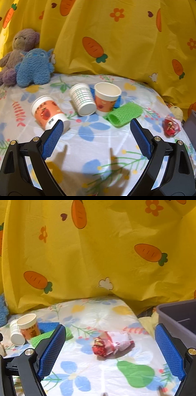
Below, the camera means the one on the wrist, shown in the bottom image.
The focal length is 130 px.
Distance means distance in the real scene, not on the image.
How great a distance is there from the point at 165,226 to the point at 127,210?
19.1cm

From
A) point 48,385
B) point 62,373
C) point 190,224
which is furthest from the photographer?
point 190,224

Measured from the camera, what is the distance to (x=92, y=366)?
0.247 meters

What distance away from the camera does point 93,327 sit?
38.9 centimetres

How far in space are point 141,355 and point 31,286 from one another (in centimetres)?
57.9

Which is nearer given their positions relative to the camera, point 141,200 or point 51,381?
point 51,381

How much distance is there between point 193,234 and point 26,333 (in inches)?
28.64

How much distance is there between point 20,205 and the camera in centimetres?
41.1

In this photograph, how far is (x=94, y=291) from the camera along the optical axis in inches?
21.33

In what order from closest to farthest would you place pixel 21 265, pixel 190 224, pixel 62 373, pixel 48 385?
pixel 48 385 → pixel 62 373 → pixel 190 224 → pixel 21 265

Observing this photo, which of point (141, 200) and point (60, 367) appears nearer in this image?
point (60, 367)

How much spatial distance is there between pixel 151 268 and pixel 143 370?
469 mm

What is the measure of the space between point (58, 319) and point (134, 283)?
36.9 centimetres

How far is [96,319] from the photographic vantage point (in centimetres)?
42.6

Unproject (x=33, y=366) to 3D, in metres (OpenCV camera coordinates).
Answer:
(-0.043, 0.045, 0.066)

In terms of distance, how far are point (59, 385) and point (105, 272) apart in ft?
1.379

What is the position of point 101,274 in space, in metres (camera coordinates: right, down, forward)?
(0.013, -0.094, 0.491)

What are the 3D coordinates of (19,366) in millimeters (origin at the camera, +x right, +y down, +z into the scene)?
(-52, 44, 60)

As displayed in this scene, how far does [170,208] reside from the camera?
1.255ft

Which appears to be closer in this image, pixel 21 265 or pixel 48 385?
pixel 48 385

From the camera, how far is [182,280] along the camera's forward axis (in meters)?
0.508

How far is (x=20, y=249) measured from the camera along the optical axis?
1.652 ft

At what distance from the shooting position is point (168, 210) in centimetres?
39.0
